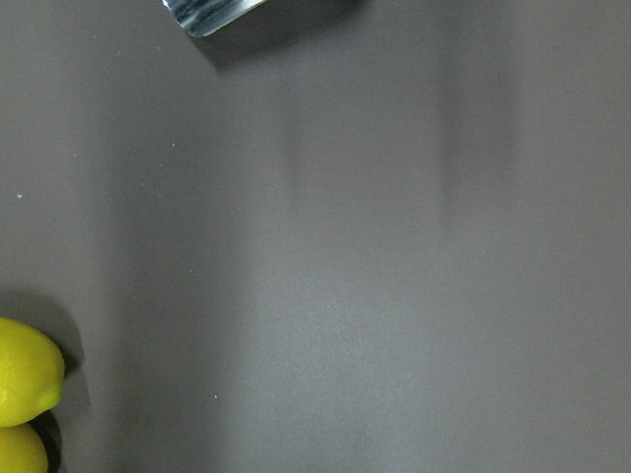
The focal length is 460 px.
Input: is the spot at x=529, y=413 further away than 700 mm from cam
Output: no
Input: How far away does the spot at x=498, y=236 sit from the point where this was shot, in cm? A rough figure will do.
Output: about 30 cm
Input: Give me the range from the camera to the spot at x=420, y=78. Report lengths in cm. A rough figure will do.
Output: about 29 cm
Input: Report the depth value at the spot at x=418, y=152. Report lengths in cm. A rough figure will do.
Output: about 30 cm
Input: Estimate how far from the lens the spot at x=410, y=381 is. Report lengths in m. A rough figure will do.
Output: about 0.32 m
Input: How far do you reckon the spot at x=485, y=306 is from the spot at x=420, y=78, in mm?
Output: about 158 mm
